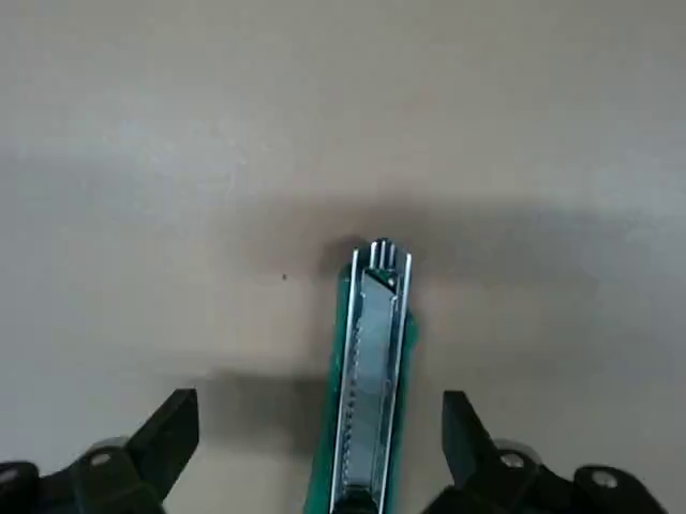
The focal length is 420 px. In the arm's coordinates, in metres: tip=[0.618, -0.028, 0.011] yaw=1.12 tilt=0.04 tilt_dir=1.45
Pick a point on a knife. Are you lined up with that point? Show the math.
Knife: pixel (370, 387)
Where the gripper would land: (322, 397)
Gap right in the image ≈ 0.017 m
Gap up in the image ≈ 0.006 m
Image right, in the arm's axes = (cos(yaw), sin(yaw)) = (cos(1.12), sin(1.12)) = (0.436, 0.900)
Image up, in the arm's axes = (-sin(yaw), cos(yaw)) = (-0.900, 0.436)
Move = gap right × image right + gap up × image up = 0.017 × (0.436, 0.900) + 0.006 × (-0.900, 0.436) = (0.002, 0.018) m
Target = tip + move = (0.618, -0.028) + (0.002, 0.018) = (0.620, -0.010) m
Distance to move = √(0.002² + 0.018²) = 0.018 m
Lined up (within 0.02 m)? 0.018 < 0.02, so yes
